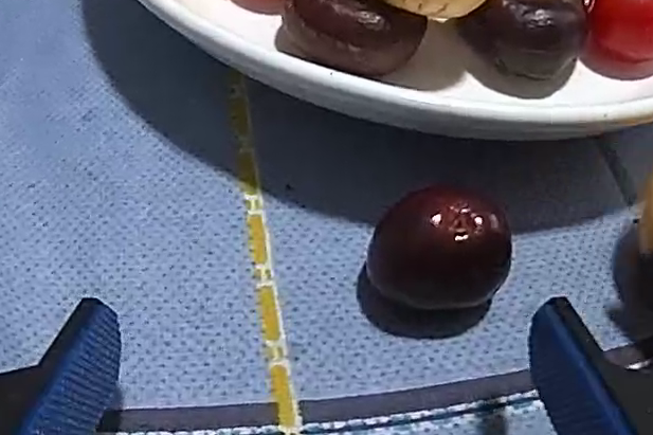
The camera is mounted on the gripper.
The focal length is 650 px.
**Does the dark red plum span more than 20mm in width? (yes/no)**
Yes

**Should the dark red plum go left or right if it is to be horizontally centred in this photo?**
Left

